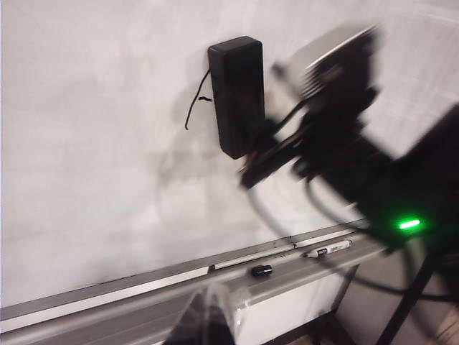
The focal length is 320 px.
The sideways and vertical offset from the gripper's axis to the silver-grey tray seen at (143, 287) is 117 mm to the left and 267 mm down.
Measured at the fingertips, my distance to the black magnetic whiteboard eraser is 265 mm.
